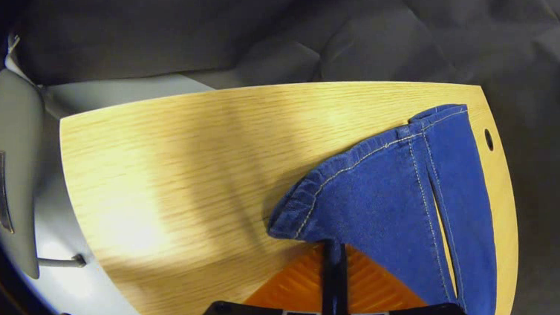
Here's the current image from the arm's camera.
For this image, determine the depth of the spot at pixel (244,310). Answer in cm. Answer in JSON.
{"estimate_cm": 7.0}

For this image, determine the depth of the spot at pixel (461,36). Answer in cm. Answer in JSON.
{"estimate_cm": 41.6}

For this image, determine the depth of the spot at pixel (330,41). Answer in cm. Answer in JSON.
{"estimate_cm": 61.6}

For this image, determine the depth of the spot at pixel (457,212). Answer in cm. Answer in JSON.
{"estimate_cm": 23.3}

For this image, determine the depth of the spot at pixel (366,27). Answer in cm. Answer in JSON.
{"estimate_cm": 53.1}

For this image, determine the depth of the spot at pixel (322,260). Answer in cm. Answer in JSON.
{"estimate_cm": 11.6}

